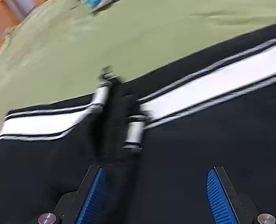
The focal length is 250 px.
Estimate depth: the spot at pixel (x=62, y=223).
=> The z-distance from the camera to the spot at pixel (x=62, y=223) is 78 millimetres.
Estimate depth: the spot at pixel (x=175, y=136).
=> The z-distance from the camera to the spot at pixel (x=175, y=136) is 224 millimetres.
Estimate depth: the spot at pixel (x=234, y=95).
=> The z-distance from the camera to the spot at pixel (x=234, y=95) is 219 millimetres.
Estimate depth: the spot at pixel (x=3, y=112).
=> The z-distance from the camera to the spot at pixel (x=3, y=112) is 522 millimetres.
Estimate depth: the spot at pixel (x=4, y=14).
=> The z-distance from the camera to the spot at pixel (x=4, y=14) is 1111 millimetres.
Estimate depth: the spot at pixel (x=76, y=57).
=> The z-distance from the camera to the spot at pixel (x=76, y=57) is 503 millimetres.
